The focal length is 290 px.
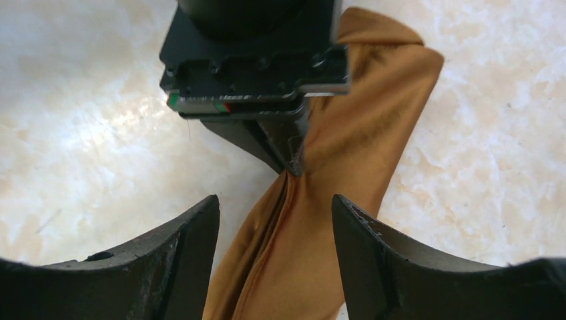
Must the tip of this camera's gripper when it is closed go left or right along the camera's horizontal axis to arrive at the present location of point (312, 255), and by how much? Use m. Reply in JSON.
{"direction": "right", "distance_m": 0.023}

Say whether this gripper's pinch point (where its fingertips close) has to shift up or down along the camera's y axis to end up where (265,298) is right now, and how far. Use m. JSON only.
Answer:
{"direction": "down", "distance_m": 0.067}

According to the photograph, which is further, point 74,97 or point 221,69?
point 74,97

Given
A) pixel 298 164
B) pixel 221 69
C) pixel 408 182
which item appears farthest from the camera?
pixel 408 182

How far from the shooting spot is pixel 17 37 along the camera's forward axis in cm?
18.9

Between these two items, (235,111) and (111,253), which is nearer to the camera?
(111,253)

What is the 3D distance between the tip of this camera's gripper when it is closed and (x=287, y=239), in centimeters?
5.4

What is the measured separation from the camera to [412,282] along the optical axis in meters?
0.06

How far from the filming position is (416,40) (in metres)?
0.22

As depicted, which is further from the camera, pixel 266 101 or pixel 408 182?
pixel 408 182

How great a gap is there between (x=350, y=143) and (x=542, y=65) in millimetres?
194

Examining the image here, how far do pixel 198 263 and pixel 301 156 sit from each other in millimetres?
84

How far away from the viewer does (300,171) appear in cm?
18.5

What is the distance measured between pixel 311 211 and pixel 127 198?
0.12m

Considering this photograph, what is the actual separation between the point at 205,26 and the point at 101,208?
141 millimetres

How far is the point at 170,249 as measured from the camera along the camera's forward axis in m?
0.08

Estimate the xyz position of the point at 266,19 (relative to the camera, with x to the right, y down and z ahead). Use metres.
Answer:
(-0.006, -0.051, 0.103)

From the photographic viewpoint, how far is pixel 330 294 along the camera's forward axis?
0.19 meters

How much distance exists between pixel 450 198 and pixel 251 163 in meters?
0.15

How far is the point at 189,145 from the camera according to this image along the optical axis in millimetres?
196

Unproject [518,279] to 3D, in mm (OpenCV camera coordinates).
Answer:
(31, 16, 38)

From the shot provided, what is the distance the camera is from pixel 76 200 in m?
0.18

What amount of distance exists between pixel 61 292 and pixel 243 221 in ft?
0.50

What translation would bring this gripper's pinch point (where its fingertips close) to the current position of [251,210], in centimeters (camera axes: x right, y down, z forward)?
(-1.8, 1.2, 4.7)

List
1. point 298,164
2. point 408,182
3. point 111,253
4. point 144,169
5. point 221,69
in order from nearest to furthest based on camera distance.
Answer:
point 111,253
point 221,69
point 298,164
point 144,169
point 408,182

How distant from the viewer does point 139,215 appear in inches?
7.34

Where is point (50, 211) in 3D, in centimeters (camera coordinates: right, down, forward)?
(-14.6, 3.1, 17.9)
